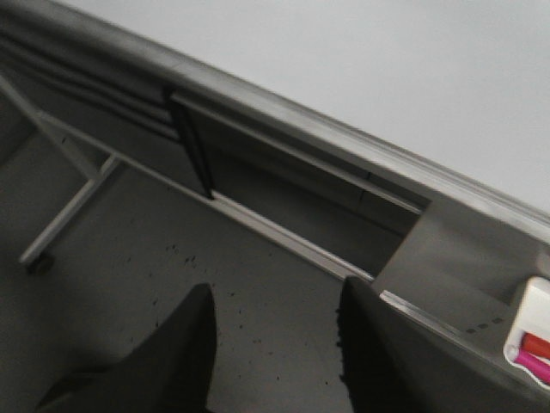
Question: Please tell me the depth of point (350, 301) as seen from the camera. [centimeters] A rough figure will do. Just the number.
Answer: 10

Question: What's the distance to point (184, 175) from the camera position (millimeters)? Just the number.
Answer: 681

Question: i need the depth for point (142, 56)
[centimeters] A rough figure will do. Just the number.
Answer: 36

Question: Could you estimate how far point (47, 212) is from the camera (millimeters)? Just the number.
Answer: 1212

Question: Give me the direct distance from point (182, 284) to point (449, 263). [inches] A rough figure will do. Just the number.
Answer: 31

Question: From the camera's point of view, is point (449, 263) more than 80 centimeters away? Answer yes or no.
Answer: No

